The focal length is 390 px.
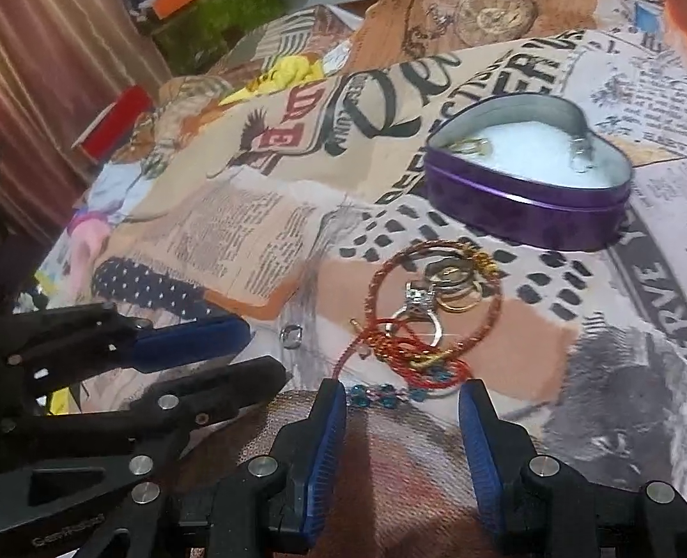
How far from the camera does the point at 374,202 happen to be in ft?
0.763

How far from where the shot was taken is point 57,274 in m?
0.765

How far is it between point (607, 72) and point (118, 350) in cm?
37.2

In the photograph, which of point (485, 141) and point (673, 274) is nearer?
point (673, 274)

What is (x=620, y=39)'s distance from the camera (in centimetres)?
28.7

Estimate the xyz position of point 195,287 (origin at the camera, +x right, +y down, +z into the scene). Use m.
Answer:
(-0.094, 0.005, 0.238)

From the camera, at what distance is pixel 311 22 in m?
0.920

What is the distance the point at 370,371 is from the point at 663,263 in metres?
0.142

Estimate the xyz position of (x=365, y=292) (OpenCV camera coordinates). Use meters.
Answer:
(0.009, 0.006, 0.167)

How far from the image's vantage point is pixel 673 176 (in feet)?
0.542

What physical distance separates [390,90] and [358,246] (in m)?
0.195

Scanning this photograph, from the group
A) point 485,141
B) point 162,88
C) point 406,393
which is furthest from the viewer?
point 162,88

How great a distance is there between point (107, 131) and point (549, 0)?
117.7 centimetres

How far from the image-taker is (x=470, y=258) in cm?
16.7

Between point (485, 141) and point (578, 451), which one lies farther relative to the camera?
point (485, 141)

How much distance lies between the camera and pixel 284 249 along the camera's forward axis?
8.87 inches

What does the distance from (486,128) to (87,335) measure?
226mm

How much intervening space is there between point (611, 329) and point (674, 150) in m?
0.158

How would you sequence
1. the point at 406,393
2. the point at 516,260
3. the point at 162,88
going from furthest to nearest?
the point at 162,88
the point at 516,260
the point at 406,393

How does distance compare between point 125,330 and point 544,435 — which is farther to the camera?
point 125,330

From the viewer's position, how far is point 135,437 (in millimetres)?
103

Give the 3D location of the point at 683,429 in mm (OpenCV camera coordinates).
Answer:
(108, 49, 85)

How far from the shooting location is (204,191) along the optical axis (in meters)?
0.289
